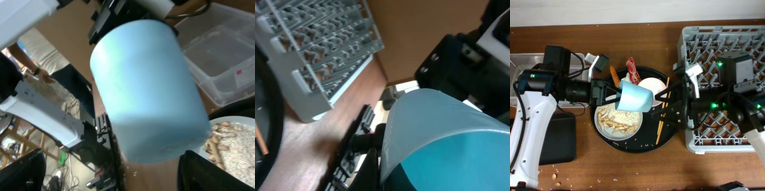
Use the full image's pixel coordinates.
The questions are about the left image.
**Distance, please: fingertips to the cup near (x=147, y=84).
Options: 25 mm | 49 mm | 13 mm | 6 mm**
49 mm

